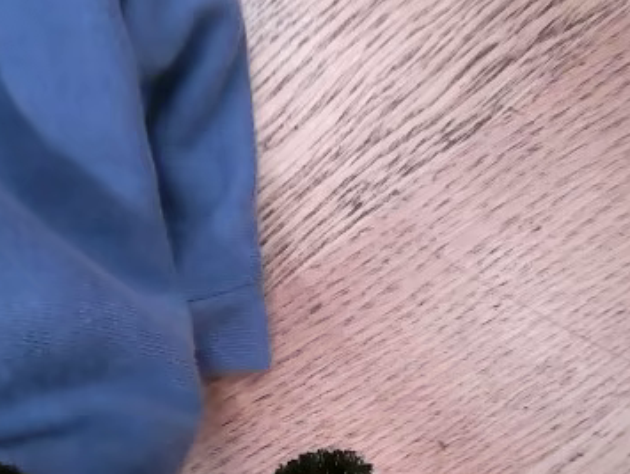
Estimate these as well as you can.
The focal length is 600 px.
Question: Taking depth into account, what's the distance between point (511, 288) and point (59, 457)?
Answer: About 11.5 cm

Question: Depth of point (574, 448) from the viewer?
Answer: About 15.5 cm

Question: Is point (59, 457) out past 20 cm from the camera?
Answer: No

